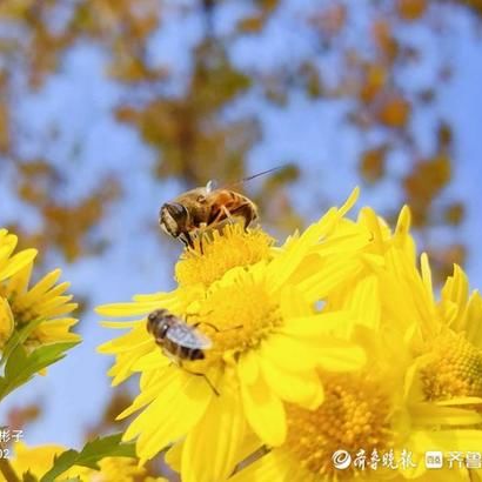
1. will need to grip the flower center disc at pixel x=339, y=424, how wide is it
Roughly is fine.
Around 14 mm.
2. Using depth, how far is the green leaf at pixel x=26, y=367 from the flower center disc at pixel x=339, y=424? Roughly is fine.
Around 50 mm.
